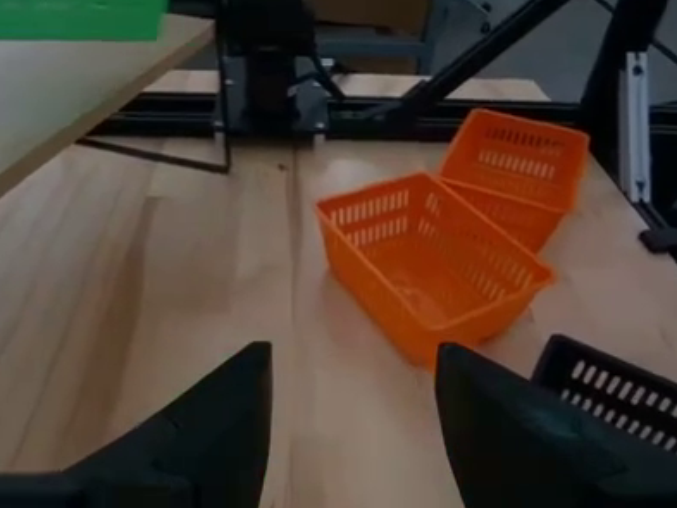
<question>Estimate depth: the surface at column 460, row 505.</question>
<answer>31.2 cm.</answer>
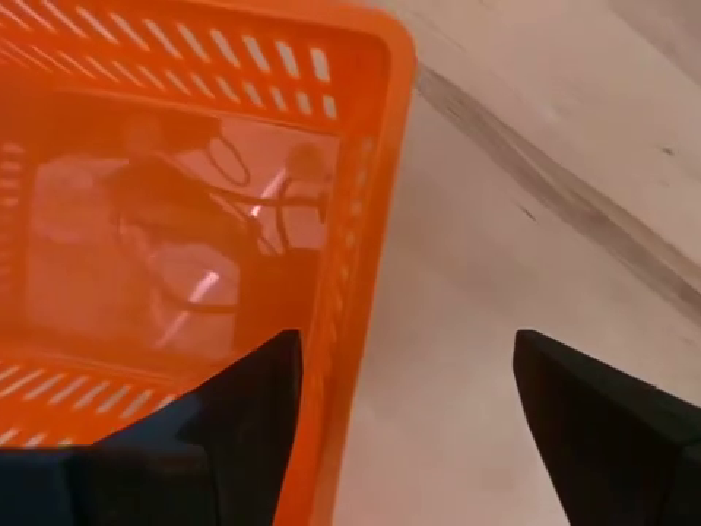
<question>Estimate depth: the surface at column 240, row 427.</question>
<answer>6.7 cm.</answer>
